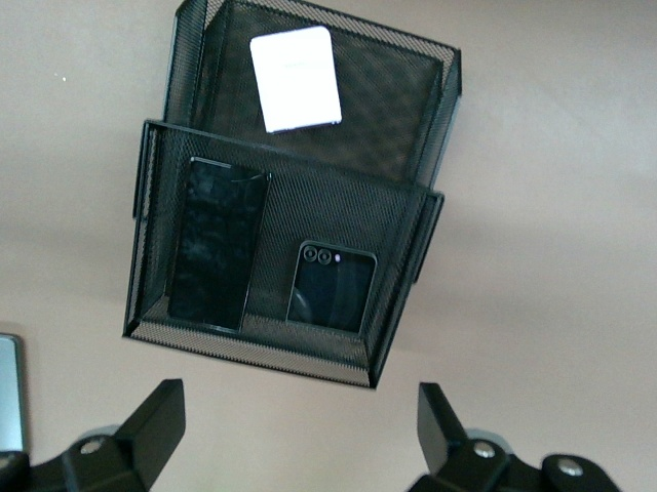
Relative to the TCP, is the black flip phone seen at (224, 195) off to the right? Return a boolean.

False

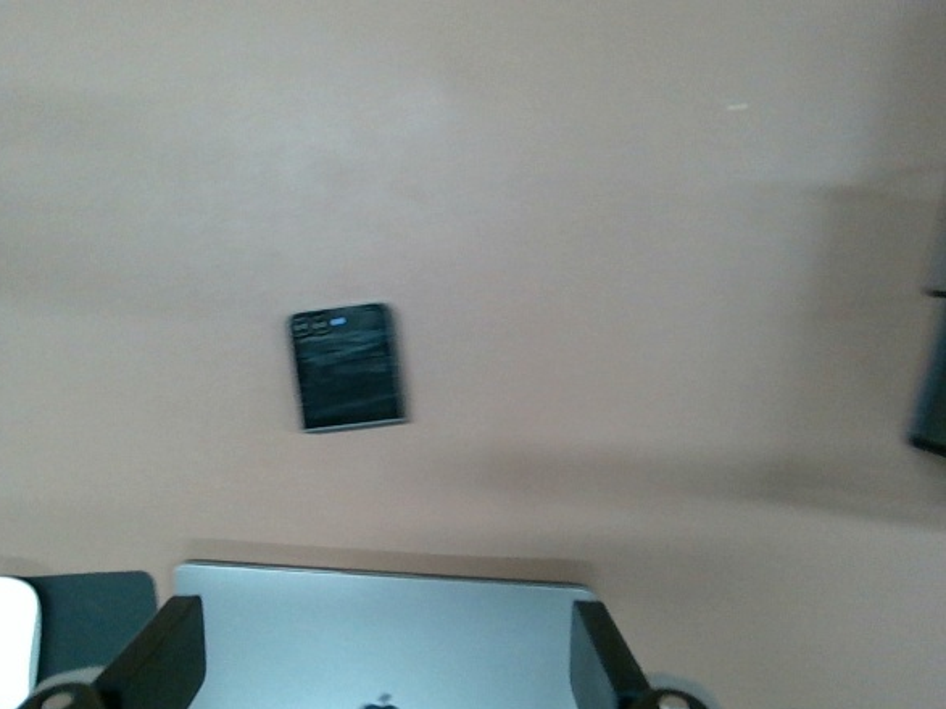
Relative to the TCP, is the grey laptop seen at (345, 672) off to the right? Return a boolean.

False

